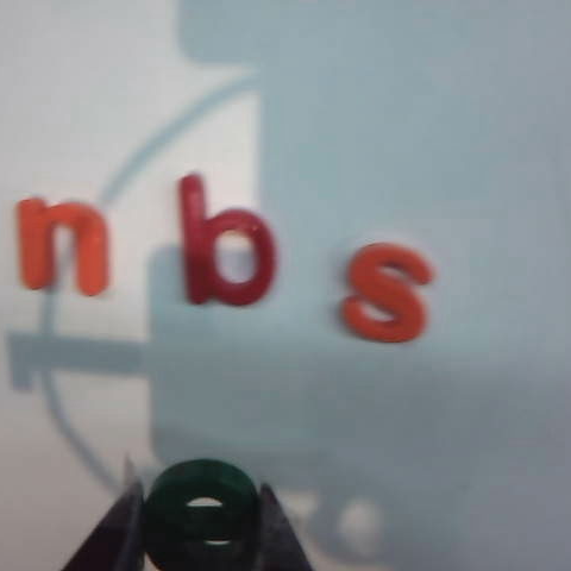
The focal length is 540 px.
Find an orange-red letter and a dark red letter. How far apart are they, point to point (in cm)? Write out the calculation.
Orange-red letter: pixel (386, 290), depth: about 12.7 cm
Dark red letter: pixel (206, 284), depth: about 13.5 cm
Offset across the image: about 4.3 cm
Depth offset = 13.5 - 12.7 = 0.8 cm
Total distance = sqrt(offset across the image^2 + depth offset^2) = sqrt(4.3^2 + 0.8^2) = 4.4 cm
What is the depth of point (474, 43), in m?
0.115
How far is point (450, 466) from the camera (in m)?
0.143
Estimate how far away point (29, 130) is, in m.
0.136
